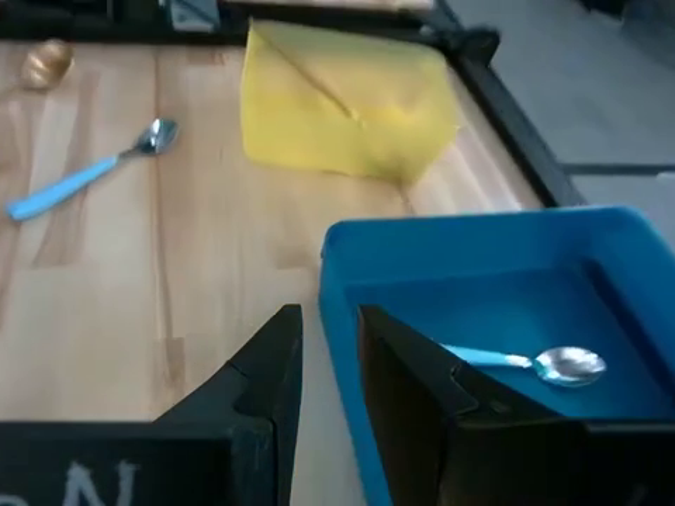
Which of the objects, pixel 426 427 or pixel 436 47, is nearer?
pixel 426 427

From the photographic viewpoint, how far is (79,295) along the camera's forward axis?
0.966 feet

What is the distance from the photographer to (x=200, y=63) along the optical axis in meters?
0.47

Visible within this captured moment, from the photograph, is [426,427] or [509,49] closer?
[426,427]

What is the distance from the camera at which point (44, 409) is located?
0.25 meters

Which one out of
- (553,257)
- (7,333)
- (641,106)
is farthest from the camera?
(641,106)

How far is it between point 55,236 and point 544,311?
37.6 centimetres

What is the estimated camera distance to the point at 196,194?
368 millimetres

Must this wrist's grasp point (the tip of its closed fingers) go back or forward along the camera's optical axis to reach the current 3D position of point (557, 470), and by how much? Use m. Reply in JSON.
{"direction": "back", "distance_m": 0.066}

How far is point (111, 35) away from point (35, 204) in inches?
9.33

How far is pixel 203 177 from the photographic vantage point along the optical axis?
38.1 centimetres

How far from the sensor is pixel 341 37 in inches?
17.17

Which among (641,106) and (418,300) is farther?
(641,106)

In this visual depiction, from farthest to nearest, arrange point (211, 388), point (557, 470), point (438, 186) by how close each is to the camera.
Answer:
point (438, 186)
point (211, 388)
point (557, 470)

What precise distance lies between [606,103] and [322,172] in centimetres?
241.1

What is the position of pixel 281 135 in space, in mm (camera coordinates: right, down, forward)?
(-47, -99, 383)

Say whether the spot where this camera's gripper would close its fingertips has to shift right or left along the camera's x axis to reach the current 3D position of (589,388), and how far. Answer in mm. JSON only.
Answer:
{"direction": "right", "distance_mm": 177}

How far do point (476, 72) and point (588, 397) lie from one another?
1.241ft

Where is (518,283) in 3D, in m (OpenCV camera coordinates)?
(0.146, 0.024, 0.386)

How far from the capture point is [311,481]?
0.26 m

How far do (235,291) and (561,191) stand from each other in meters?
0.32

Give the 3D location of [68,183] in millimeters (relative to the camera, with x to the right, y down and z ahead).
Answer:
(-210, -55, 338)

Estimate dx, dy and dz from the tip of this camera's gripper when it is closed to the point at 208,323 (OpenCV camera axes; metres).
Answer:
(-0.088, 0.031, 0.195)

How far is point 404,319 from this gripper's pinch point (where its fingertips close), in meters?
0.24

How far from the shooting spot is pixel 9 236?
30.7 centimetres

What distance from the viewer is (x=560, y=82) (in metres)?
2.36

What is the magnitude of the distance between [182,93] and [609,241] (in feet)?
1.32
